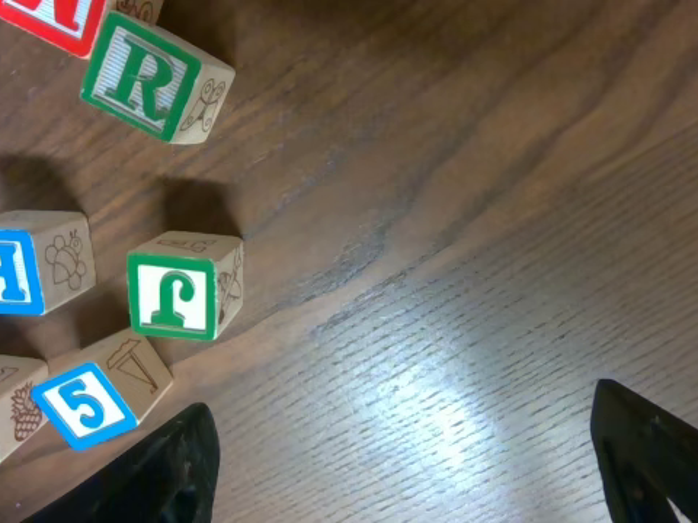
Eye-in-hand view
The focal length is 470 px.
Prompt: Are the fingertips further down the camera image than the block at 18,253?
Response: Yes.

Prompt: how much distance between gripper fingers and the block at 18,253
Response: My estimate: 14cm.

